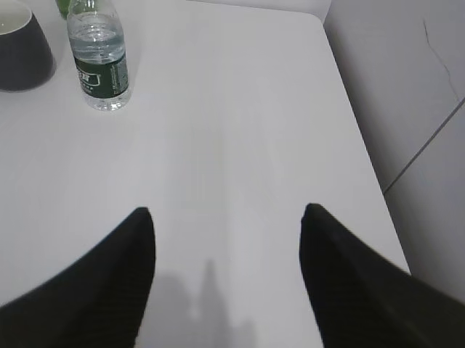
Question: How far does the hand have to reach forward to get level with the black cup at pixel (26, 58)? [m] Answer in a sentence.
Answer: The forward distance from the fingertips along the approach axis to the black cup at pixel (26, 58) is 0.338 m.

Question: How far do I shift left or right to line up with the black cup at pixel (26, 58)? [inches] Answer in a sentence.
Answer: The TCP must translate sideways to align with the black cup at pixel (26, 58), by 9.1 in left.

